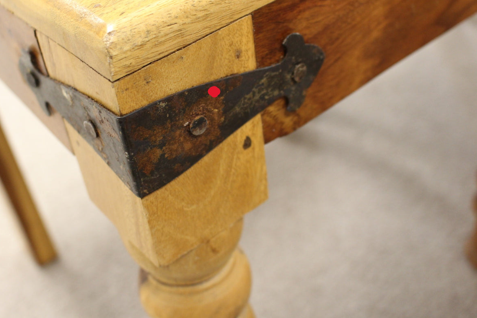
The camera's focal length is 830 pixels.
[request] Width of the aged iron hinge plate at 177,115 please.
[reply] 5.0 cm
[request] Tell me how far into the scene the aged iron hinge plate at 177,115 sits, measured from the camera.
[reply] 54.1 cm
